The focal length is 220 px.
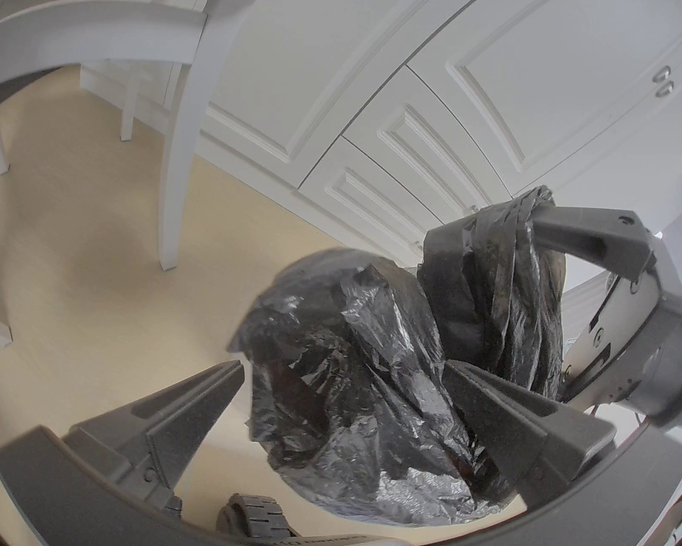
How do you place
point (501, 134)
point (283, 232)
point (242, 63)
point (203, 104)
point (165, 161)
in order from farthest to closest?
point (283, 232) → point (501, 134) → point (242, 63) → point (165, 161) → point (203, 104)

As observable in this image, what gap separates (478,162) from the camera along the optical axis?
0.40 meters

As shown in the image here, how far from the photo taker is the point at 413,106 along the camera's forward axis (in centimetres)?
33.2

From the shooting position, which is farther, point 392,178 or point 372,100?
point 392,178

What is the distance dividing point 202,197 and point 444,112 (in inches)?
21.42

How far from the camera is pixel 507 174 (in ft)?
1.32

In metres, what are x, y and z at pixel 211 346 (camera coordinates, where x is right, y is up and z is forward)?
(-0.223, -0.129, 0.338)

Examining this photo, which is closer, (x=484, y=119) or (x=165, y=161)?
(x=165, y=161)

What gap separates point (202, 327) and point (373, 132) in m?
0.49

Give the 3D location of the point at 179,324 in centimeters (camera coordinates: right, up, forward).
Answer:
(-27.1, -9.1, 31.7)

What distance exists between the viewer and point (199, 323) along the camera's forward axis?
0.34 m

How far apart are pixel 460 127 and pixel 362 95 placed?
20.1cm

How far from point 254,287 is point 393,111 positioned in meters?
0.45

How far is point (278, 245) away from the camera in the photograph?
0.52 m

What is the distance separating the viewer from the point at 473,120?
12.92 inches

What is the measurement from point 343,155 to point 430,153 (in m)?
0.19

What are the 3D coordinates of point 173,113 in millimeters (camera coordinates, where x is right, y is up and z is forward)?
(-145, 134, 132)

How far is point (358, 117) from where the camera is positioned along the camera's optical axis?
1.198ft

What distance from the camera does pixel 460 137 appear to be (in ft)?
1.19

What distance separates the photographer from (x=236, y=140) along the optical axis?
1.388 ft

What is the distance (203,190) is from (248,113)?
20.5 cm

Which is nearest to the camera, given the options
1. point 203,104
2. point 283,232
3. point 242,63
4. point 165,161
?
point 203,104

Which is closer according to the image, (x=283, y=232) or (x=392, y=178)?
(x=392, y=178)
